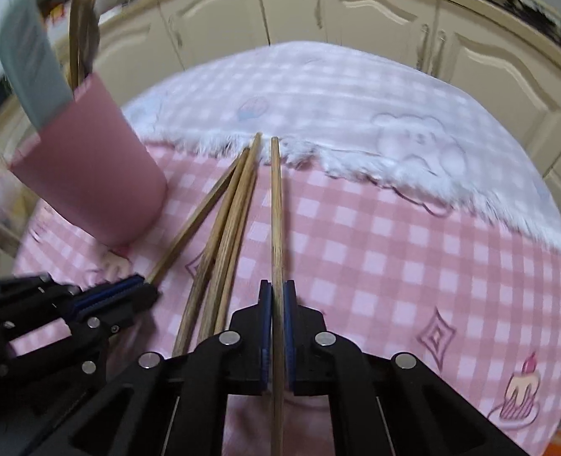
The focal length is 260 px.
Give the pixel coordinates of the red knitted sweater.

I can't see the red knitted sweater here.

depth of point x=445, y=209 relative to point x=399, y=338, how much more

2.9 cm.

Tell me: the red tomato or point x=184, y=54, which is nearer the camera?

I can't find the red tomato in this picture.

The cup: more than 7 cm from the lens or not? Return a boolean.

True

